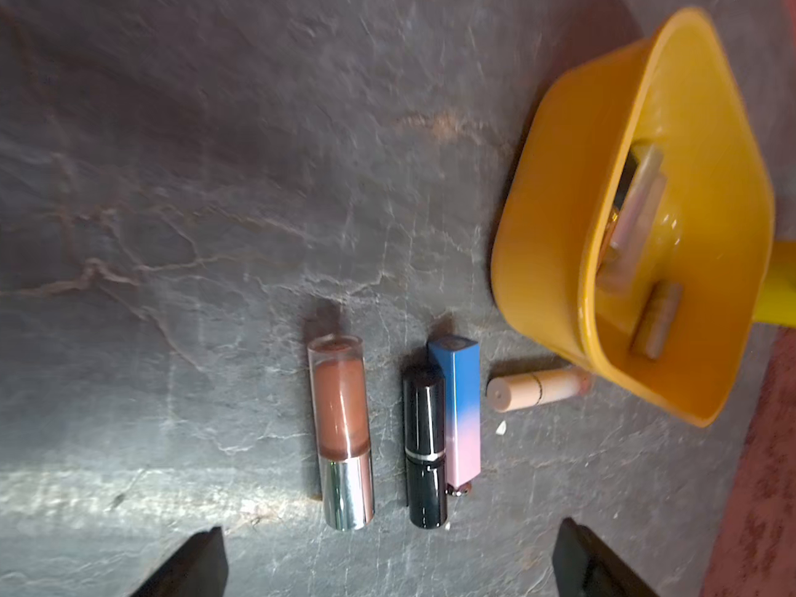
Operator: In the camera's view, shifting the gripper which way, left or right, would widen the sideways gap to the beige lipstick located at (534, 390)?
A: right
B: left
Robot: B
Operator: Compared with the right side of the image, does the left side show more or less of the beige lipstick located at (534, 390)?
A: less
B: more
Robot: A
